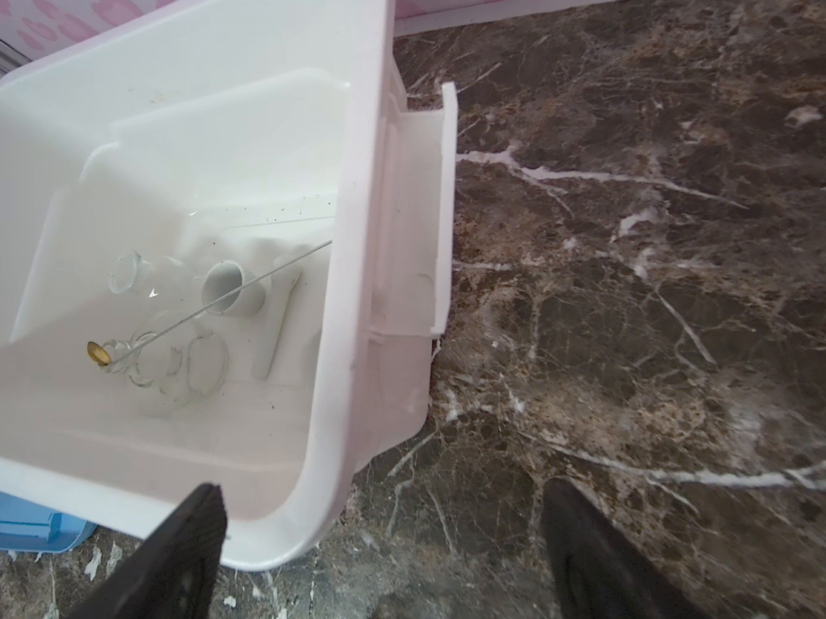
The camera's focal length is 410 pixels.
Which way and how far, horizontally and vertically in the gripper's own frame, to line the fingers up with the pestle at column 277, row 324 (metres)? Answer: 0.083 metres left / 0.102 metres down
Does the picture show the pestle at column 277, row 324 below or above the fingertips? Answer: Above
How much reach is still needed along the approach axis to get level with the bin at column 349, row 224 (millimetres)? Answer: 69 millimetres
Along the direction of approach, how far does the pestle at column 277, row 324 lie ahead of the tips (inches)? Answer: 8.9 inches
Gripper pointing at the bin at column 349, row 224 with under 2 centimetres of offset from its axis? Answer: No
